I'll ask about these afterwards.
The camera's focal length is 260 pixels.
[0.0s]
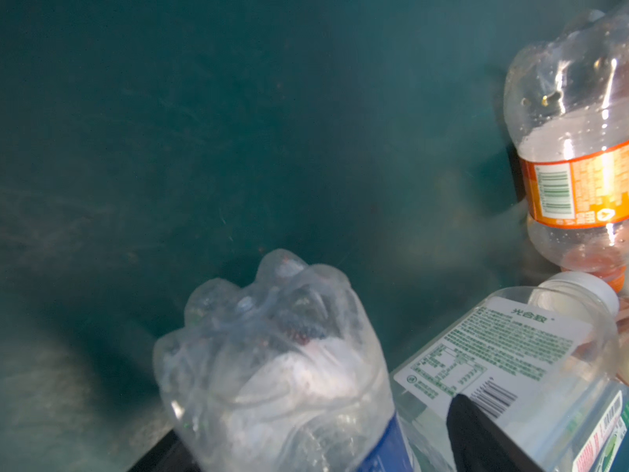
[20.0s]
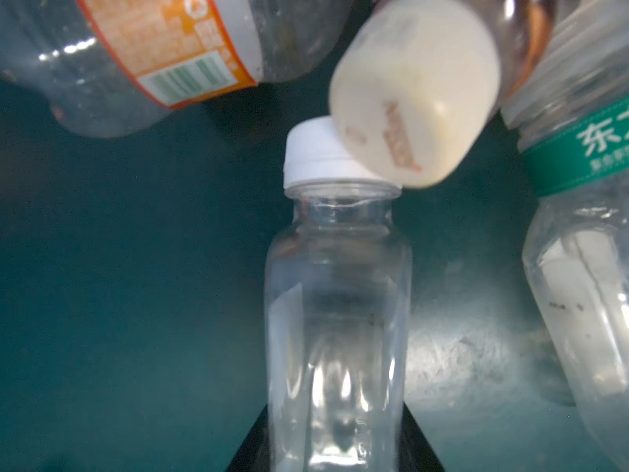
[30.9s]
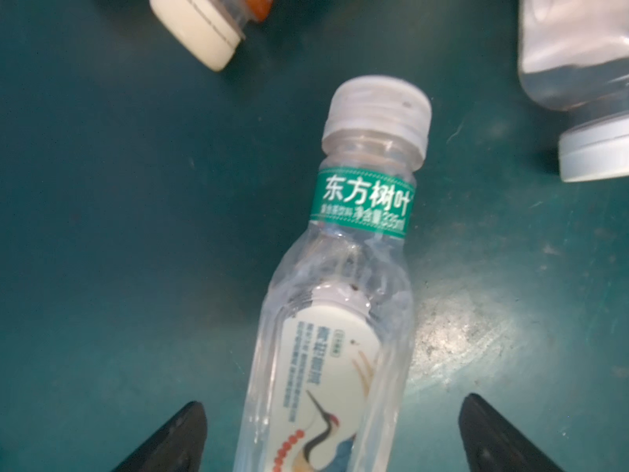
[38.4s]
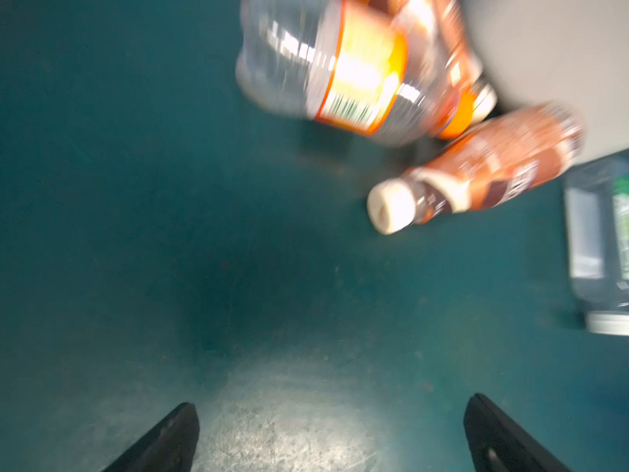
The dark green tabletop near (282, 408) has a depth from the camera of 6.1 inches.
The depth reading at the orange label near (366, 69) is 5.6 inches.
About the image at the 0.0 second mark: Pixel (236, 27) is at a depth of 3.7 inches.
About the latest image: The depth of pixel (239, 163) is 6.8 inches.
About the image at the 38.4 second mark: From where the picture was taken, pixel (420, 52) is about 6.2 inches away.
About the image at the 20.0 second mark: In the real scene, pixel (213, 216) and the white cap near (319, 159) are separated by 4.0 inches, point to point.
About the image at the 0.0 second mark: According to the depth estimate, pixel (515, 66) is 5.4 inches from the camera.
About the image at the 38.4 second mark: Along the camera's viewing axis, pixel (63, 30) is 6.1 inches out.
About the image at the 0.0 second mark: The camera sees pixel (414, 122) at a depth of 5.2 inches.
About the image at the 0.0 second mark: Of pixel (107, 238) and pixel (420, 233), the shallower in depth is pixel (107, 238).
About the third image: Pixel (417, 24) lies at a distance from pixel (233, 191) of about 4.6 inches.
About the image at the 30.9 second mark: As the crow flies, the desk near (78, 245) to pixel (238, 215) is 3.7 inches.
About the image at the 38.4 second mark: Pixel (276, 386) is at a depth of 6.2 inches.
